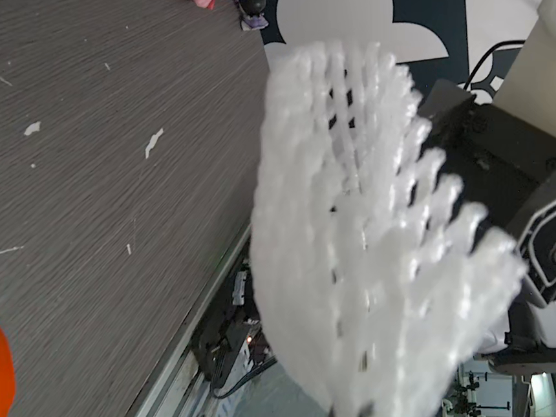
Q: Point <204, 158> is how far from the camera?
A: It's roughly 19.3 in from the lens.
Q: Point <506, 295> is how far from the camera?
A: It's roughly 3.4 in from the lens.
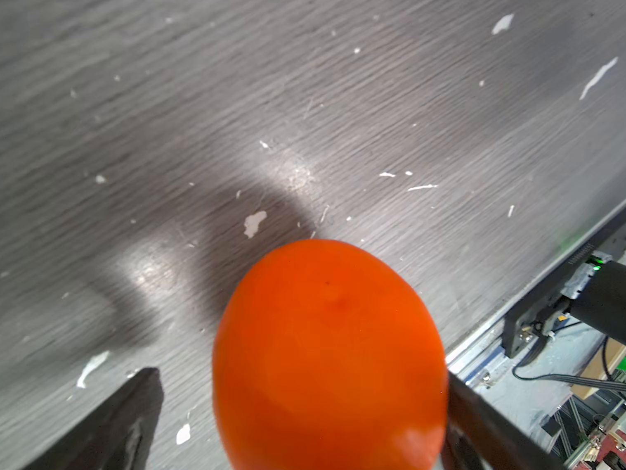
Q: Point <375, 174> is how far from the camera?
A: It's roughly 4.8 in from the lens.
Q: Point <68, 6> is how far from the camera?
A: It's roughly 2.2 in from the lens.
